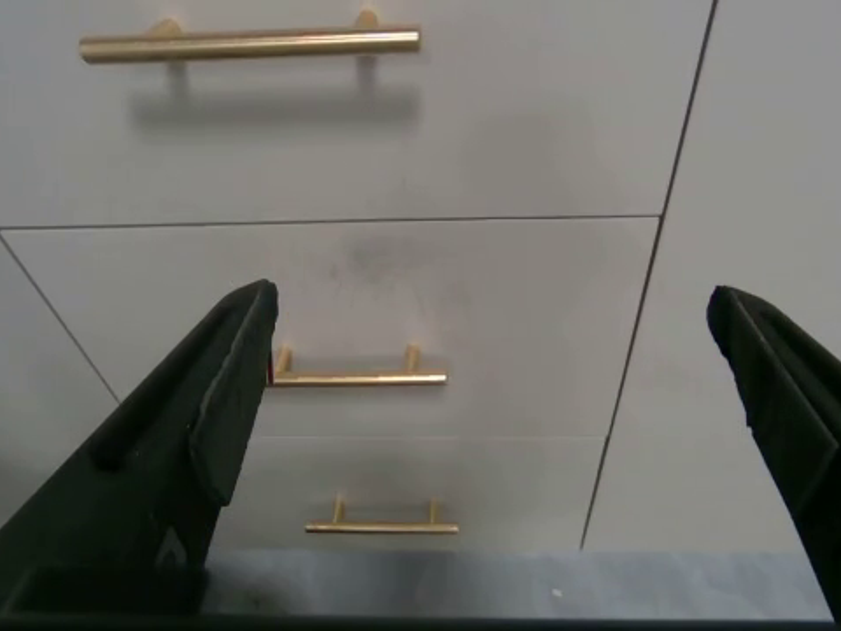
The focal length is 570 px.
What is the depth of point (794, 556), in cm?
69.0
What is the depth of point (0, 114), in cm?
28.1
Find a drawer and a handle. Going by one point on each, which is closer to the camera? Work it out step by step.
Drawer: at (514, 123), depth ≈ 28.7 cm
Handle: at (163, 44), depth ≈ 22.8 cm
Comparison: 22.8 < 28.7
Closer: handle
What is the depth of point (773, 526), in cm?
62.6
